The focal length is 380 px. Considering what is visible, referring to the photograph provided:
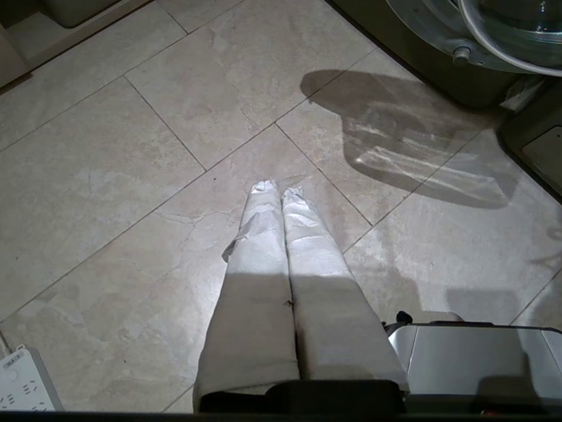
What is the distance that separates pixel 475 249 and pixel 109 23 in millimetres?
1100

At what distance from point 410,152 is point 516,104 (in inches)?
12.28

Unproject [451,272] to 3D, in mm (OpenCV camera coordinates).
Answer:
(380, 140, 888)

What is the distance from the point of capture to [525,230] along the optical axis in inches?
36.91

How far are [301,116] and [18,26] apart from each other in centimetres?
76.5

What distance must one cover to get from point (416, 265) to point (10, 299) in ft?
2.98

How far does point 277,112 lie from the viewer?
970 millimetres

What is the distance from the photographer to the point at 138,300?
79.9 centimetres

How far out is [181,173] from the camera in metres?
0.90

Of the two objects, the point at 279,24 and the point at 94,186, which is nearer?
the point at 94,186

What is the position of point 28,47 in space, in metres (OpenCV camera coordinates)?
(-0.642, -0.417, 0.902)

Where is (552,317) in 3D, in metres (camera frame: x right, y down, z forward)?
(0.591, 0.233, 0.878)

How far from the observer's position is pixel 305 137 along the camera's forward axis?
956mm

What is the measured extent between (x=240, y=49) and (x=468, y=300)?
0.83 m

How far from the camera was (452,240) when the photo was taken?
2.994ft

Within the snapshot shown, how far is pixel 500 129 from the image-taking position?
1.00 metres

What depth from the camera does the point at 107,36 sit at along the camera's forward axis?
3.266 ft

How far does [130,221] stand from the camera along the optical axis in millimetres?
849

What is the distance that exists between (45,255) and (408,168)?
0.88m

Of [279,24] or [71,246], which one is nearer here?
[71,246]

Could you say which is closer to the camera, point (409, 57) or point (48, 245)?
point (48, 245)
